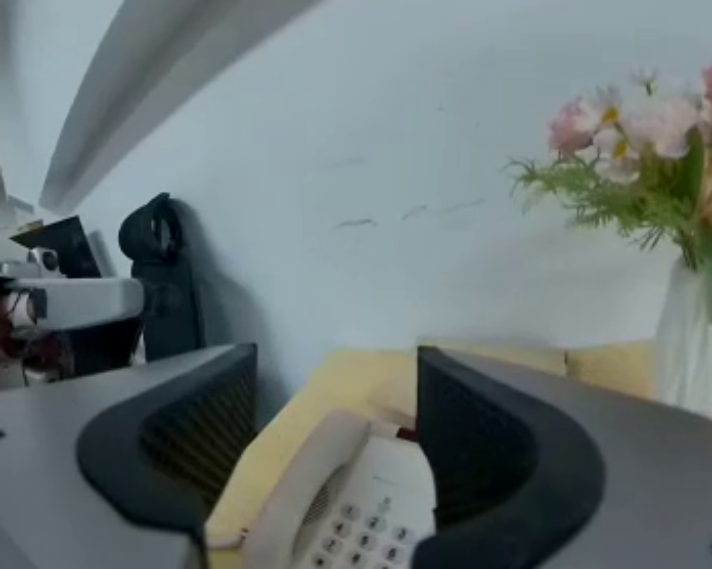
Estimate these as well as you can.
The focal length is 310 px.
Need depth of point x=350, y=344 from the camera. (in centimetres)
Around 63.6cm.
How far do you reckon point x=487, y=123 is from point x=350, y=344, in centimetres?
Around 47.1cm.
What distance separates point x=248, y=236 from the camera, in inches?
Around 25.3in.
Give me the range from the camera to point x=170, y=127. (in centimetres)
Around 62.1cm.
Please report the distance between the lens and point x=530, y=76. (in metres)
Around 0.275m.
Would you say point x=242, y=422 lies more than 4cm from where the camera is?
Yes.
